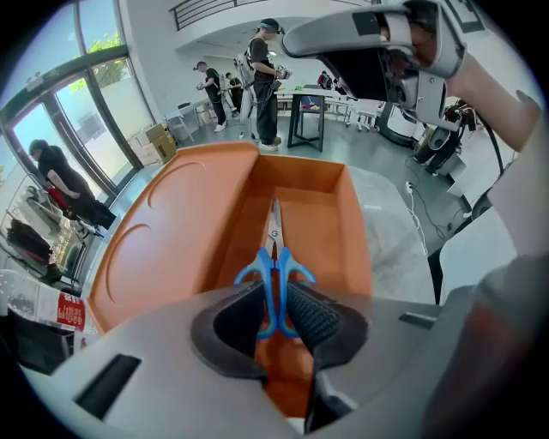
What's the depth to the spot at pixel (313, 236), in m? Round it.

Depth: 0.15 m.

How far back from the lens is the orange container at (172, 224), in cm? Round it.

I'd say 10 cm.

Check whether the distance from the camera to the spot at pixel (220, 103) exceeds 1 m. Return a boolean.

True

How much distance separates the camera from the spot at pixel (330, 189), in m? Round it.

Close to 0.18 m.

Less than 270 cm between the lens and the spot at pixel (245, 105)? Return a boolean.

True

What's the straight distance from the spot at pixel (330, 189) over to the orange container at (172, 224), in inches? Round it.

roughly 8 in

